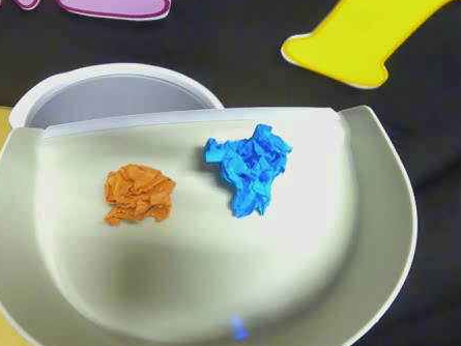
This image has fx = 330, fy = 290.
Query: distance the white dustpan at (194,284) and the blue paper ball at (248,168)
[millimetres]
Result: 73 millimeters
Query: Before the grasp: does the orange paper ball at (139,194) fit within a 60 millimeters grip aperture?
Result: yes
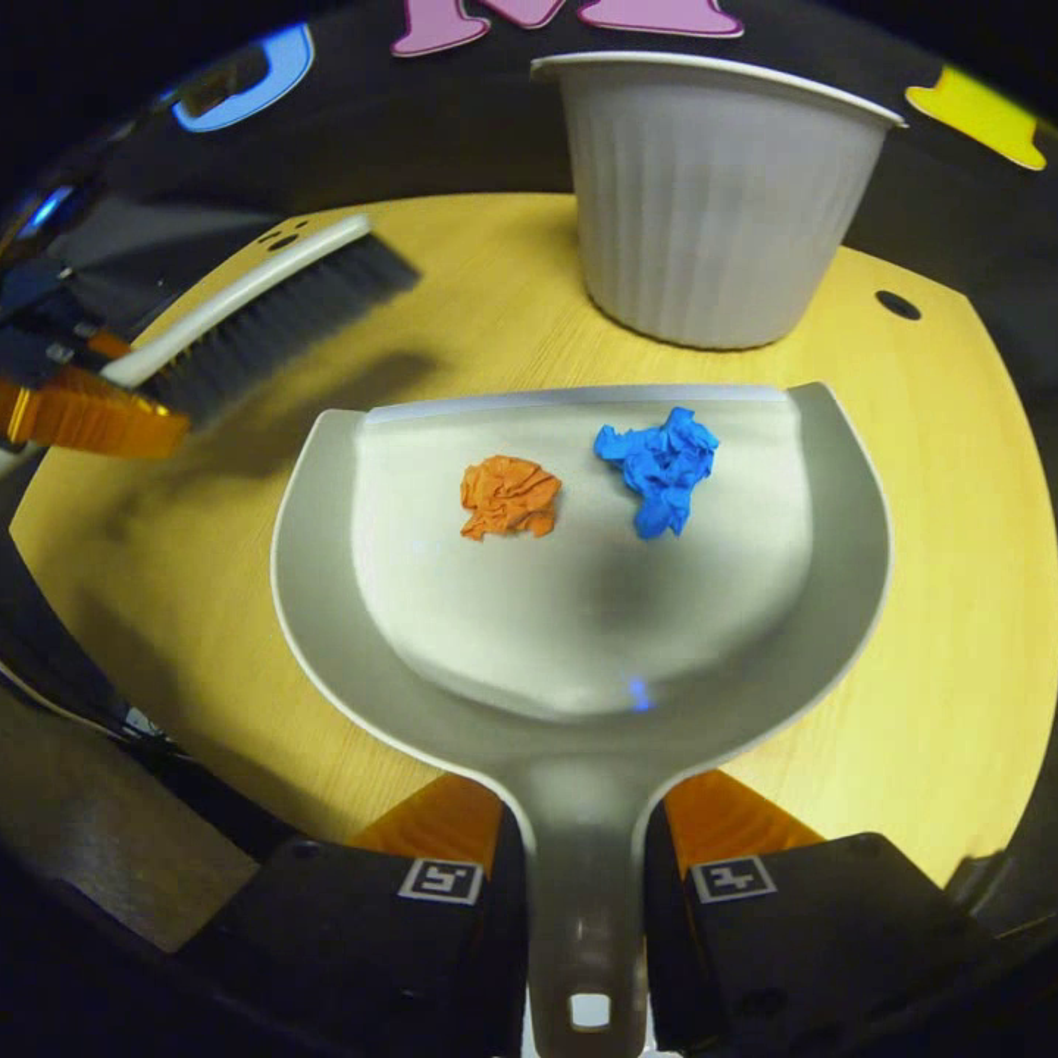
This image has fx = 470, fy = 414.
Query: distance the white ribbed garbage bin at (710,207) and the crumpled orange paper scrap at (507,495)
[millimetres]
Result: 175 millimeters
Query: Before the grasp: does the crumpled orange paper scrap at (507,495) fit within a 100 millimeters grip aperture?
Result: yes
